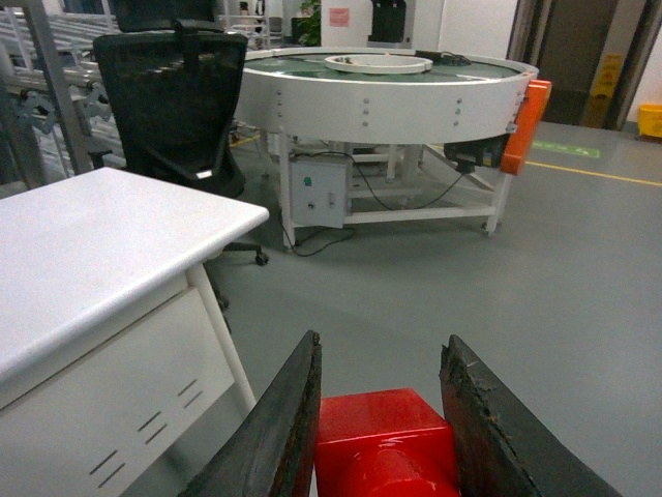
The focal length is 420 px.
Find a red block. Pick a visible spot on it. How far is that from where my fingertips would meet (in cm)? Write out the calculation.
Where the fingertips would meet: at (374, 352), depth ~ 10.1 cm
Red block: at (385, 444), depth ~ 8.4 cm
Forward = object depth - fingertip depth = 8.4 - 10.1 = -1.7 cm
Right of the fingertips ~ 0.1 cm
Down from the fingertips ~ 1.5 cm
Straight-line distance = sqrt(forward**2 + right**2 + down**2) = sqrt((-1.7)**2 + 0.1**2 + 1.5**2) = 2.3 cm
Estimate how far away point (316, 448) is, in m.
0.09
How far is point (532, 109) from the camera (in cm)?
186.4
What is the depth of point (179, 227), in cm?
71.2
